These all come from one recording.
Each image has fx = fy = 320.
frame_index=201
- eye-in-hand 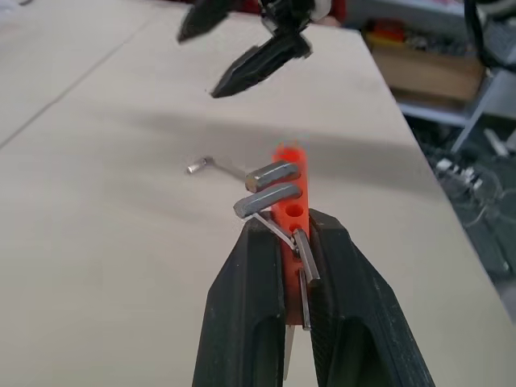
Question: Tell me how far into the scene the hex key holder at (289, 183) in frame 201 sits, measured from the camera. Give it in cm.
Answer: Depth: 8.5 cm.

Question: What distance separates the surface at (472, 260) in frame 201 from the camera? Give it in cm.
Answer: Looks like 23.8 cm.

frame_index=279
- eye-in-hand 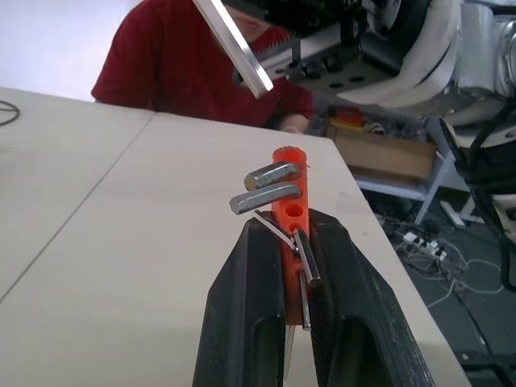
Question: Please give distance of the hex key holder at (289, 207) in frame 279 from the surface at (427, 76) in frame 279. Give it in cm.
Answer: It comes to 10.8 cm.

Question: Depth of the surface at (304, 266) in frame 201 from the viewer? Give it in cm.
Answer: Its depth is about 7.0 cm.

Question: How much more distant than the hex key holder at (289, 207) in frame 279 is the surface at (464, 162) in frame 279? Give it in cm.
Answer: 14.5 cm, approximately.

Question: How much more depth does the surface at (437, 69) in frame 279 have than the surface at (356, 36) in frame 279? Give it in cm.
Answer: Roughly 3.0 cm.

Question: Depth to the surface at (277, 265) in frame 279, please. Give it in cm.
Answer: That's 6.8 cm.

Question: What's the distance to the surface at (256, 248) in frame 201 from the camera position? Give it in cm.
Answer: It's about 7.1 cm away.

